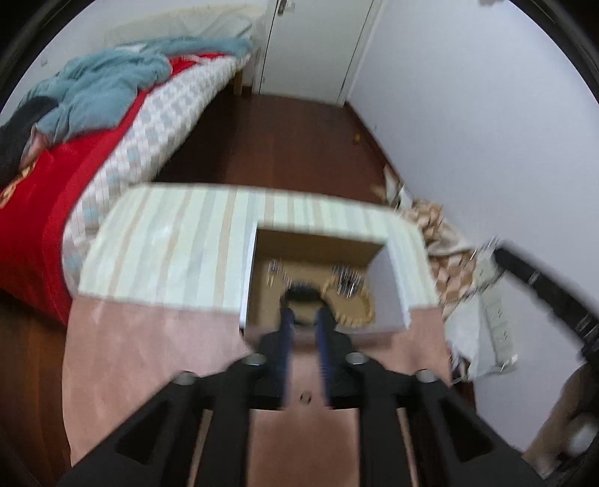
In the depth comparison of the spot at (350, 169) and the spot at (331, 102), the closer one is the spot at (350, 169).
In camera coordinates, the spot at (399, 69) has a depth of one hundred six centimetres.
From the viewpoint of this photo, the spot at (348, 144) is one hundred fifty centimetres away.
The depth of the spot at (367, 375) is seven centimetres.
The camera sees the spot at (401, 329) at a depth of twenty-three centimetres.
The depth at the spot at (263, 111) is one hundred fifty-four centimetres.
The straight-line distance between the spot at (331, 102) and the spot at (401, 329) is two hundred thirty-eight centimetres.
